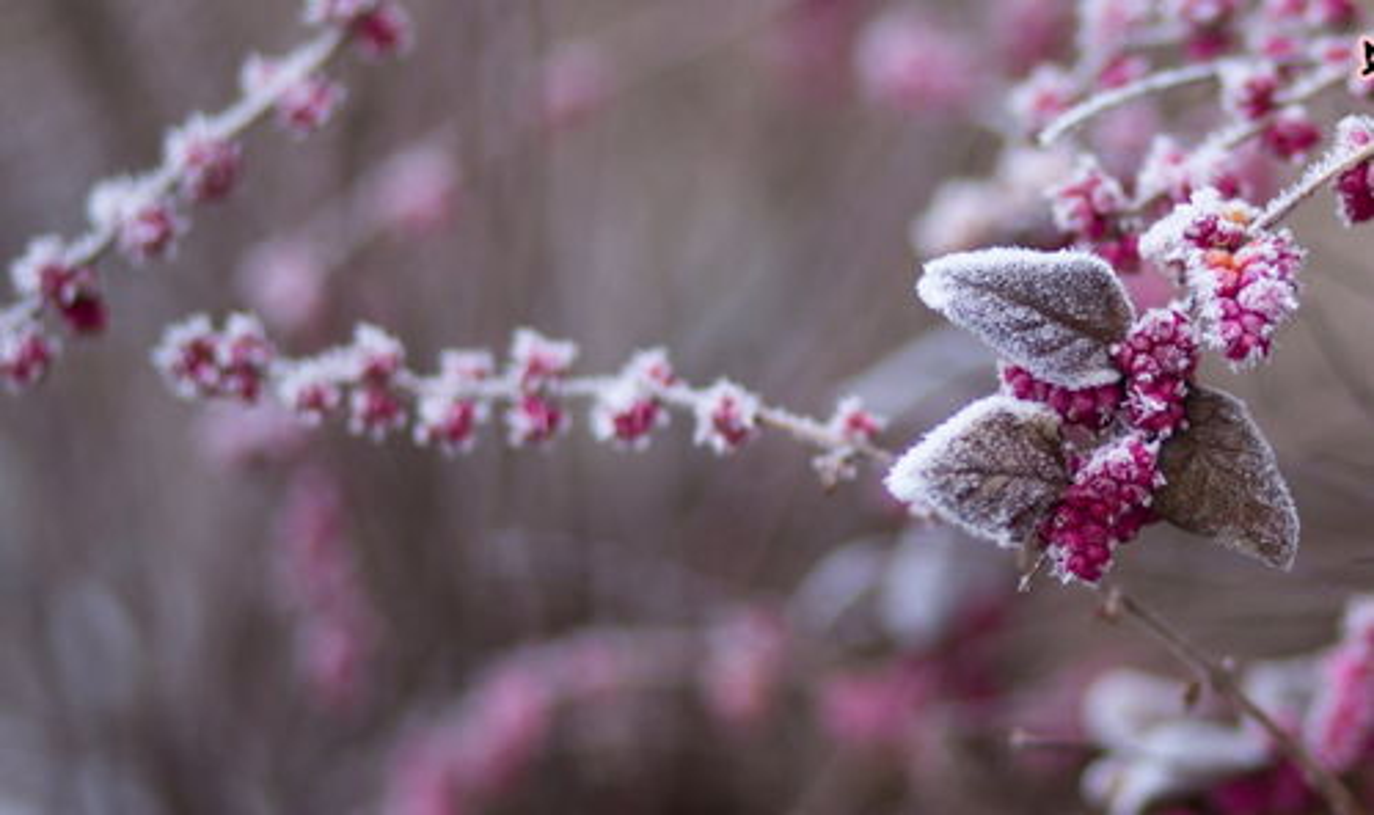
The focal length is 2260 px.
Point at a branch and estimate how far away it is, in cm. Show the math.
Pixel: (491, 386)
Endpoints: (155, 359), (876, 430)
Span in pixels = √((876 − 155)² + (430 − 359)²) = 724 px
Actual span ≈ 9.6 cm
Distance = focal length × actual span ÷ span in pixels = 2260 × 9.6 ÷ 724 = 30.0 cm
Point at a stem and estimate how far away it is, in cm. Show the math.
Pixel: (227, 128)
Endpoints: (70, 262), (342, 31)
Span in pixels = √((342 − 70)² + (262 − 31)²) = 357 px
Actual span ≈ 4.8 cm
Distance = focal length × actual span ÷ span in pixels = 2260 × 4.8 ÷ 357 = 30.4 cm
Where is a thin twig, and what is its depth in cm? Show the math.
Pixel: (1124, 97)
Endpoints: (1042, 130), (1218, 64)
Span in pixels = √((1218 − 1042)² + (130 − 64)²) = 188 px
Actual span ≈ 2.2 cm
Distance = focal length × actual span ÷ span in pixels = 2260 × 2.2 ÷ 188 = 26.4 cm
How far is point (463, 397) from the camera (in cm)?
30.4
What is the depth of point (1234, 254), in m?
0.239
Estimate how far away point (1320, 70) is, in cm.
29.6
